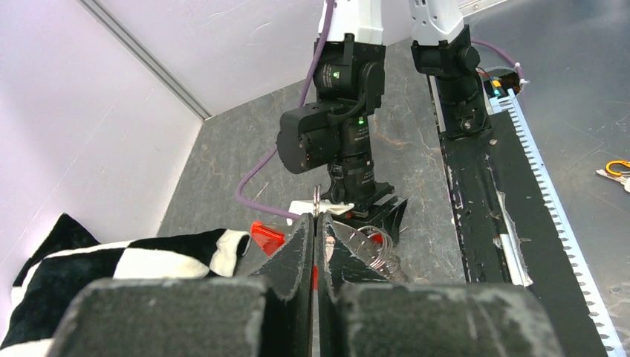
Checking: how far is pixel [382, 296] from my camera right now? roughly 33 millimeters
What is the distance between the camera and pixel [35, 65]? roughly 685 millimeters
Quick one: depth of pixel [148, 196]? roughly 849 millimeters
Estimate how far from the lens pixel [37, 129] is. roughly 662 millimeters
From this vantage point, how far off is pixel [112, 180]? roughly 776 millimeters
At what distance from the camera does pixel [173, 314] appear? roughly 32 millimeters
